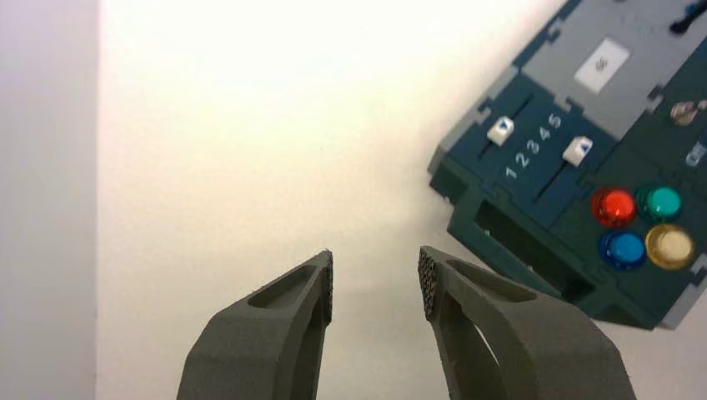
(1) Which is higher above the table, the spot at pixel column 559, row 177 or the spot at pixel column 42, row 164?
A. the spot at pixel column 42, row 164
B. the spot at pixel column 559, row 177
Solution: B
